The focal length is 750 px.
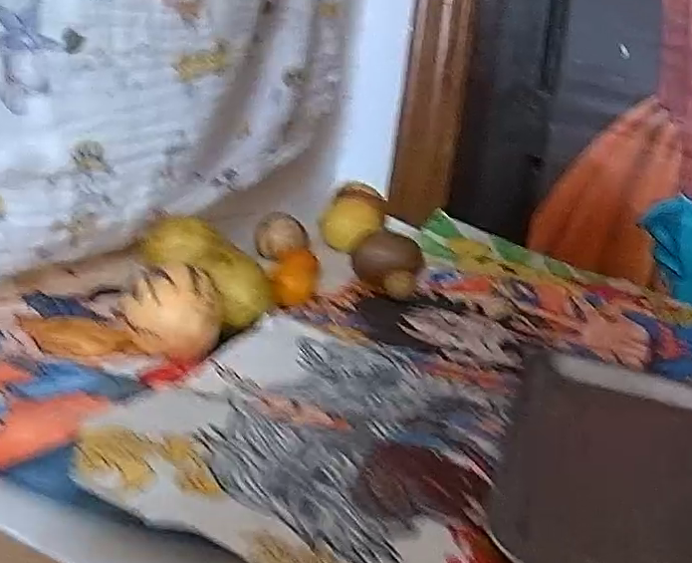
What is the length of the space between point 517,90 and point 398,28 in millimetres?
260

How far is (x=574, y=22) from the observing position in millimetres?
1015

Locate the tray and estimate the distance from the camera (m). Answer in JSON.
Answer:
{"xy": [664, 482], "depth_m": 0.347}

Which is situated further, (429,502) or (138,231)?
(138,231)

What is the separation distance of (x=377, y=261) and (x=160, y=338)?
276mm

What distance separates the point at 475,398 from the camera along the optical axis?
1.344 ft

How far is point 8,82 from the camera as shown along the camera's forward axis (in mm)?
348

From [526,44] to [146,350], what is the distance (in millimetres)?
853

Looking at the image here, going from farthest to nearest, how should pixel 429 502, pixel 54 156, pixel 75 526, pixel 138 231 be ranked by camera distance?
1. pixel 138 231
2. pixel 54 156
3. pixel 429 502
4. pixel 75 526

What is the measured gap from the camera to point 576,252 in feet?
3.533

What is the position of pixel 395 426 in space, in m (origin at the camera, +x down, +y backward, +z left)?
(0.068, -0.343, -0.024)

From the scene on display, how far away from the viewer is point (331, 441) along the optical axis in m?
0.316

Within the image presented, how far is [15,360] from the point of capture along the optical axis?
329 millimetres

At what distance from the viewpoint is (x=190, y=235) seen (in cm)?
48.6

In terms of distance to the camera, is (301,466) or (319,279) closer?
(301,466)

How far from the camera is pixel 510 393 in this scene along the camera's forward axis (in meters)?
0.424

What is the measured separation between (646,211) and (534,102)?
0.227 meters

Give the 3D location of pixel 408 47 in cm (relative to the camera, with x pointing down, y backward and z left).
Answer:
(-29.0, -88.4, -8.3)
